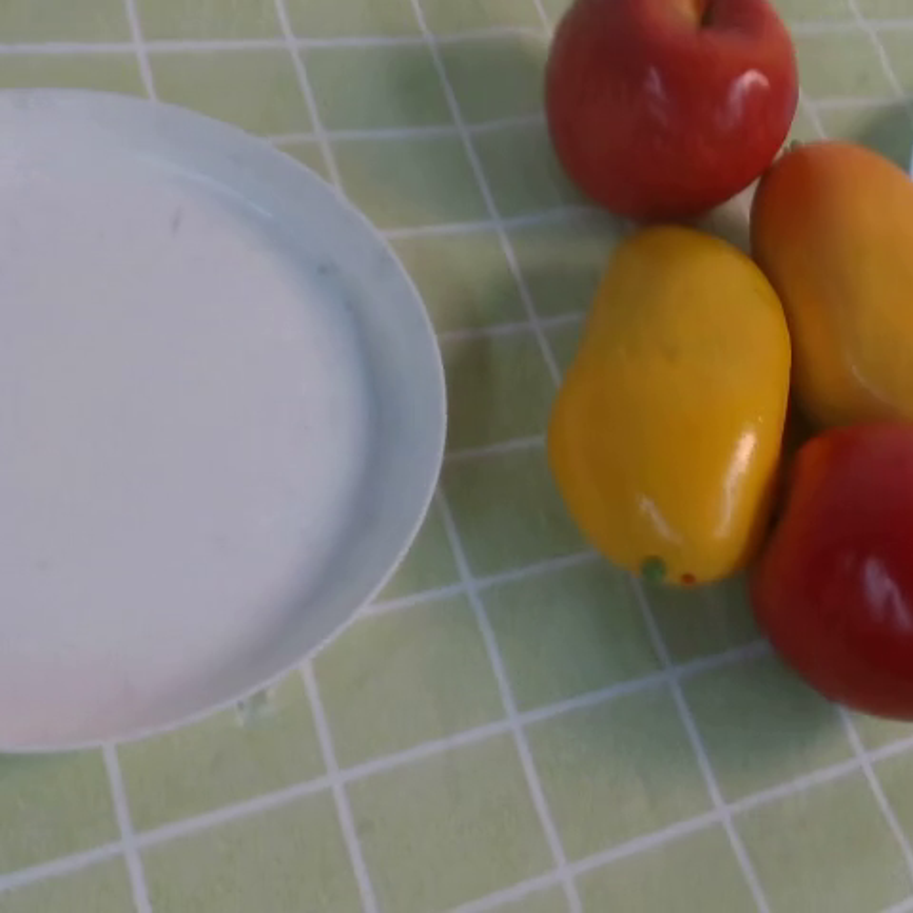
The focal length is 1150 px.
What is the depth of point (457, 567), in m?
0.322
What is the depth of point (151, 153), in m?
0.342
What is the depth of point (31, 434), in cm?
30.1
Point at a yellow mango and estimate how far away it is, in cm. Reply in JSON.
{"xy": [670, 407], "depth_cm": 31.0}
